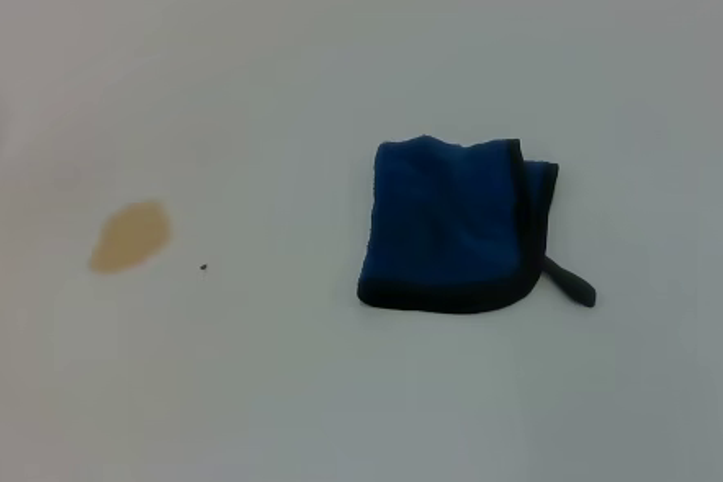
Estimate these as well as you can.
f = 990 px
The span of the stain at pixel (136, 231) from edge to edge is 0.05m.
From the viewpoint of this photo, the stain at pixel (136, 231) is 0.62m away.
